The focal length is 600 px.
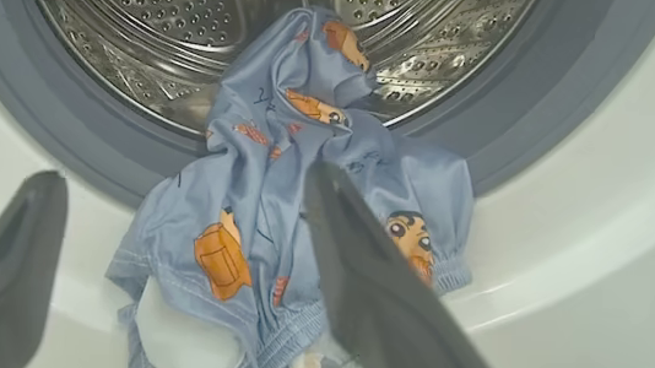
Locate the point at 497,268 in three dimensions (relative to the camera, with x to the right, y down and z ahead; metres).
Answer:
(0.096, 0.048, 0.377)

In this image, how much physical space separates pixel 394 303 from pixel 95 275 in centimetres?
30.3

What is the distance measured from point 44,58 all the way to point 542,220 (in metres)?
0.284

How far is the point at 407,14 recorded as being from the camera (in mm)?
647

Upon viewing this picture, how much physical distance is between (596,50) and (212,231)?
0.200 meters

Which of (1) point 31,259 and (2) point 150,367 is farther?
(2) point 150,367

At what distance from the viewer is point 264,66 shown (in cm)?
35.0

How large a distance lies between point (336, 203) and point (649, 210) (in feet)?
1.011

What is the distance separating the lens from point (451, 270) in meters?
0.332

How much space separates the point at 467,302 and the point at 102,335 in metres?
0.219

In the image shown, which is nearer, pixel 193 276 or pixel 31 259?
pixel 31 259

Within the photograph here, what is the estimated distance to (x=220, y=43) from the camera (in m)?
0.633

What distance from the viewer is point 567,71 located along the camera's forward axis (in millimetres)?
307

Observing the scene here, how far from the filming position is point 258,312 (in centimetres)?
31.7

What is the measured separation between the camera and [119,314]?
0.338 meters

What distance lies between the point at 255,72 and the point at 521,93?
0.143 m

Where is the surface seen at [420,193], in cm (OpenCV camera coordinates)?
(4.7, 0.4, 32.5)

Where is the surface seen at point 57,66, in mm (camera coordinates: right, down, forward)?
(-143, -62, 296)

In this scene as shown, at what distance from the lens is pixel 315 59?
1.163 ft

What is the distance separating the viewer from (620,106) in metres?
0.323

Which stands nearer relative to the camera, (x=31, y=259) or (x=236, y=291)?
(x=31, y=259)
